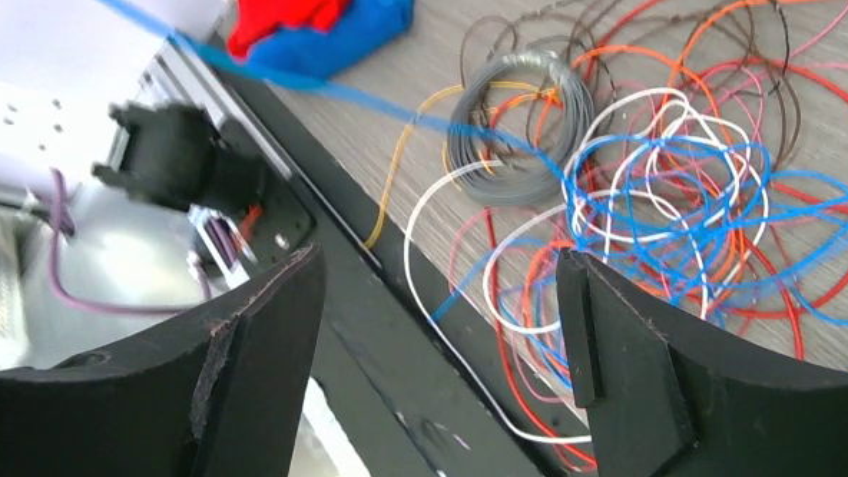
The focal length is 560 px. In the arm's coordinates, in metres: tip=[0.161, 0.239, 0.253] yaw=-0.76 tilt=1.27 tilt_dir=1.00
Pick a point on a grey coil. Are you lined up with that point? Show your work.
Grey coil: at (524, 185)
Spot straight below the gripper: (648, 334)
Offset right in the picture ≈ -0.070 m
Offset up in the picture ≈ 0.104 m
Picture right, in the arm's axes = (cos(yaw), sin(yaw)) = (cos(-0.76), sin(-0.76)) = (0.725, -0.689)
Picture up, in the arm's axes = (-sin(yaw), cos(yaw)) = (0.689, 0.725)
Move = offset right × picture right + offset up × picture up = -0.070 × (0.725, -0.689) + 0.104 × (0.689, 0.725) = (0.021, 0.124) m
Goal = tip + move = (0.161, 0.239) + (0.021, 0.124) = (0.182, 0.363) m
Distance to move = √(0.021² + 0.124²) = 0.126 m
Lined up (within 0.02 m)? 0.126 ≥ 0.02, so no
